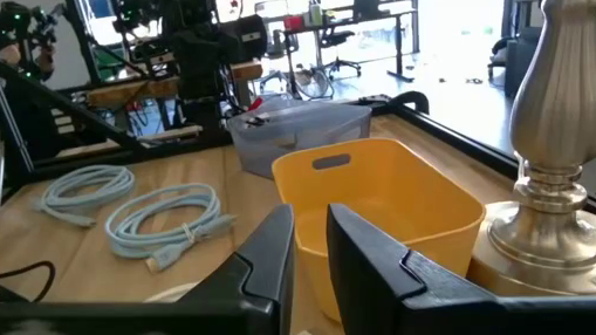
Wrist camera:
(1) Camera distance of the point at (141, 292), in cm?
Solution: Roughly 36.6 cm from the viewpoint.
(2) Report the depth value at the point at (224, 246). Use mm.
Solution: The depth is 424 mm.
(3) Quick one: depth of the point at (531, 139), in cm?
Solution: I'd estimate 27.5 cm.
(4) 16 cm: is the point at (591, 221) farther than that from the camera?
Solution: yep
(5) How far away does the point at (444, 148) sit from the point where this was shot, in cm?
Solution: 59.1 cm or so.
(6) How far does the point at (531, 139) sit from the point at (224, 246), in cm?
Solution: ~30.8 cm
